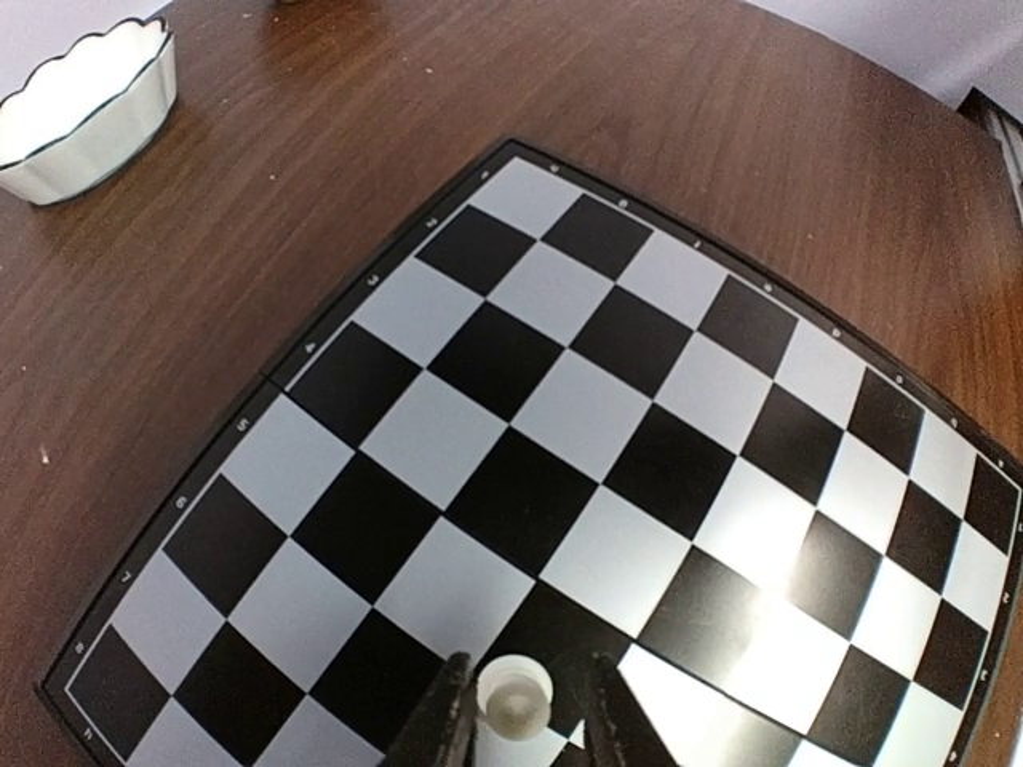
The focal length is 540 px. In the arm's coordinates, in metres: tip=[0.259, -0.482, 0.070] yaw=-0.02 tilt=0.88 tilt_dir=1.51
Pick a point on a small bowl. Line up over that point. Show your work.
Small bowl: at (98, 111)
Going straight down, the gripper lands at: (531, 677)
Gap right in the image ~ -0.211 m
Gap up in the image ~ 0.209 m
Image right, in the arm's axes = (cos(yaw), sin(yaw)) = (cos(-0.02), sin(-0.02)) = (1.000, -0.020)
Image up, in the arm's axes = (-sin(yaw), cos(yaw)) = (0.020, 1.000)
Move = gap right * image right + gap up * image up = -0.211 * (1.000, -0.020) + 0.209 * (0.020, 1.000) = (-0.207, 0.213) m
New position = tip + move = (0.259, -0.482) + (-0.207, 0.213) = (0.052, -0.269) m
Distance to move = sqrt((-0.207)**2 + 0.213**2) = 0.297 m
Lined up before moving (within 0.02 m)? 0.297 >= 0.02, so no
